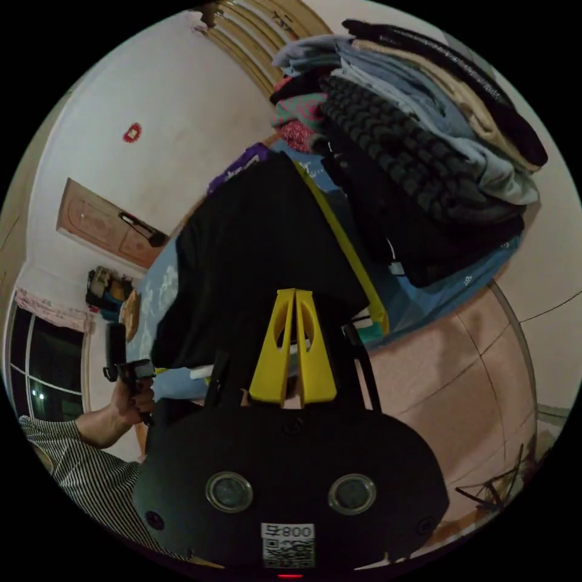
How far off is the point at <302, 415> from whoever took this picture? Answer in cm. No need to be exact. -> About 5 cm.
